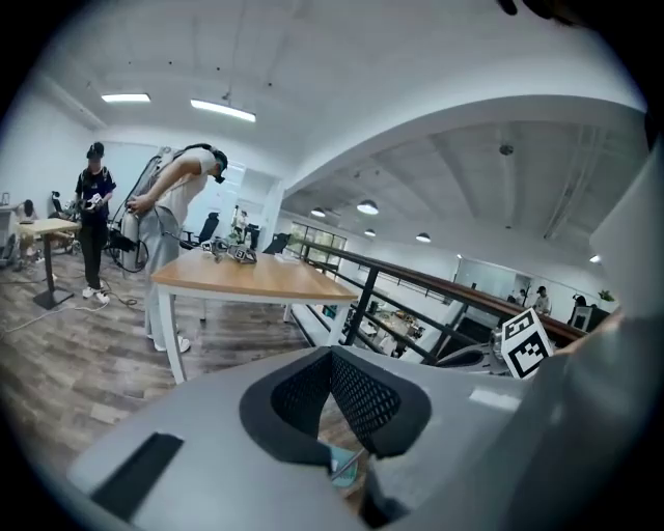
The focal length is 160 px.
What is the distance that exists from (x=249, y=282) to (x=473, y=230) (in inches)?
280.28

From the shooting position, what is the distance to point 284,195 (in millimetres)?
4107

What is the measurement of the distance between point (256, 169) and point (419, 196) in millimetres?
4959

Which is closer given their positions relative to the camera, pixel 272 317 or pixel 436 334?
pixel 272 317

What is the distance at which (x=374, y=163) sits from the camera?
365.6 centimetres

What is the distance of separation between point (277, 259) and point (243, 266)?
19.33 inches

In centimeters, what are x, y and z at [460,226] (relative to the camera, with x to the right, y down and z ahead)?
(504.6, -160.9, 508.2)

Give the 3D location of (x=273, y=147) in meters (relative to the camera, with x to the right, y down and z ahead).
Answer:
(-1.431, -2.926, 3.156)

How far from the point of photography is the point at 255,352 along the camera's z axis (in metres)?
1.182

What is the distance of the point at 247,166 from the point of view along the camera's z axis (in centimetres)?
306.2

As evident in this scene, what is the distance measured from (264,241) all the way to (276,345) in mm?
3232

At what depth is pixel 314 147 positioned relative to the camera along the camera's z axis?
105.08 inches

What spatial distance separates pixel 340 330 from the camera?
3.215 ft

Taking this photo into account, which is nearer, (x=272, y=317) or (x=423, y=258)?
(x=272, y=317)

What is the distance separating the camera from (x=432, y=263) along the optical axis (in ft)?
19.991

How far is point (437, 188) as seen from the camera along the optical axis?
12.472ft

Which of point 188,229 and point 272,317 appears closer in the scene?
point 272,317
